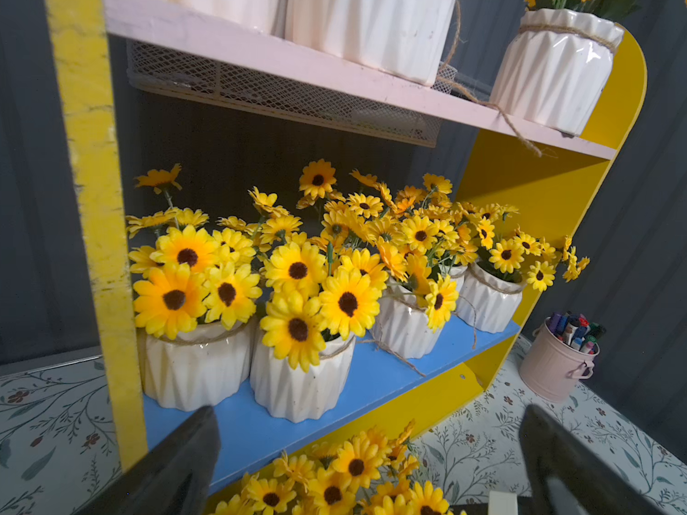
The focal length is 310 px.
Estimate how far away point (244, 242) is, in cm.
24.7
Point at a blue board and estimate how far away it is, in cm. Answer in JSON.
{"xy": [256, 435], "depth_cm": 25.1}
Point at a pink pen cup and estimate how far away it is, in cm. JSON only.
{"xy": [555, 365], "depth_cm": 55.2}
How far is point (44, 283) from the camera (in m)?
0.393
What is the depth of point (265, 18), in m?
0.160
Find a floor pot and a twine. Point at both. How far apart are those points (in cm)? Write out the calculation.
Floor pot: pixel (555, 69), depth: about 25.6 cm
Twine: pixel (561, 29), depth: about 25.1 cm
Difference in the image plane: about 2.8 cm
Depth difference = 25.6 - 25.1 = 0.5 cm
Straight-line distance = sqrt(difference in the image plane^2 + depth difference^2) = sqrt(2.8^2 + 0.5^2) = 2.8 cm
